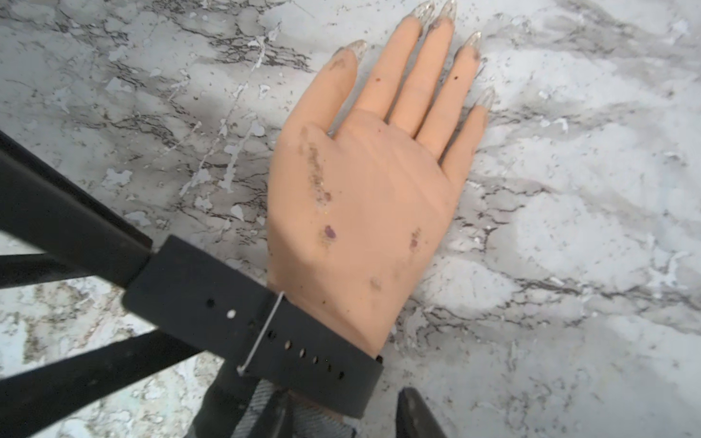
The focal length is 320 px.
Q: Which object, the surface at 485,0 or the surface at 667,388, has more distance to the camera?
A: the surface at 485,0
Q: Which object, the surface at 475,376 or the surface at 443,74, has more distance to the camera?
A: the surface at 443,74
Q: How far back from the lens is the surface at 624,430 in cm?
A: roughly 14 centimeters
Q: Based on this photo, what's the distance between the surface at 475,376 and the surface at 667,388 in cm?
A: roughly 9 centimeters
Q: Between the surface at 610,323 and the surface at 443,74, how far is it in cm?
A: roughly 15 centimeters
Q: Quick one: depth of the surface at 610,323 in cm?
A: roughly 16 centimeters
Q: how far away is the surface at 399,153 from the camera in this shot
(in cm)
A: roughly 15 centimeters
